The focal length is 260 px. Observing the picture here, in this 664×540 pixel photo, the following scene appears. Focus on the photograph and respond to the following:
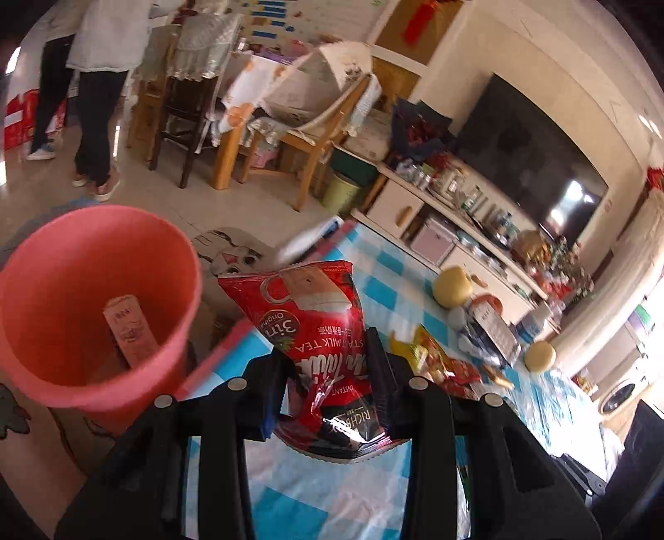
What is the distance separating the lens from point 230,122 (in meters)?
1.052

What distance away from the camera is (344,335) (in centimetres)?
10.6

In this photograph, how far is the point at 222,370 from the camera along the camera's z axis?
0.190 m

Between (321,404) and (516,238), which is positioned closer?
(321,404)

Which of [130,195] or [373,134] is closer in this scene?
[130,195]

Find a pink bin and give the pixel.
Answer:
(50, 270)

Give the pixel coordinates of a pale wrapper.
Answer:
(131, 332)

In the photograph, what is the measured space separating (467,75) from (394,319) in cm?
179.0

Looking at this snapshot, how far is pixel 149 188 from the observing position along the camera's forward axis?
3.462ft

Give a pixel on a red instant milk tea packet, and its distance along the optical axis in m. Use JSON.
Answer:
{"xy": [316, 316], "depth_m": 0.111}

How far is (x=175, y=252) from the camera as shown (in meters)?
0.223

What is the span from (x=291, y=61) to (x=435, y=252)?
1.328 meters

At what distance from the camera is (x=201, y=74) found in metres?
0.740

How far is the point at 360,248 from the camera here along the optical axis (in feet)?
1.565

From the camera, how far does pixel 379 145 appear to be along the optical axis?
1456 mm

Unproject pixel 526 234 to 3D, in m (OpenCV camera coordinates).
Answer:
(1.436, -0.265, 1.423)

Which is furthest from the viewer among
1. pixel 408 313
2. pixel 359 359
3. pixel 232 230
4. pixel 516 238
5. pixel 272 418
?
pixel 516 238

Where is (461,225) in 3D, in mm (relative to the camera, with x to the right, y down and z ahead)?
(800, -273, 1361)

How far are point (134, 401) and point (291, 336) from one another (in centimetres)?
14.8

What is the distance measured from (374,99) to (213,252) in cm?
129.8
